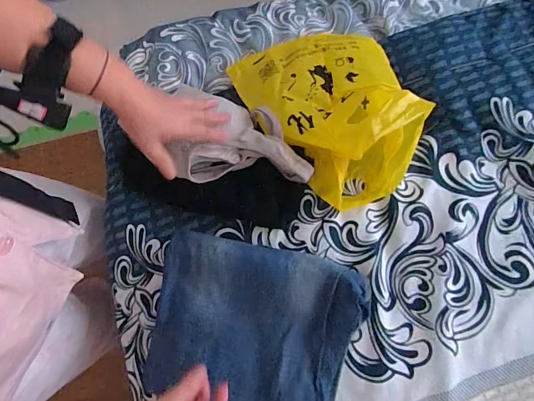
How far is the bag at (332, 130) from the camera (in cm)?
51.7
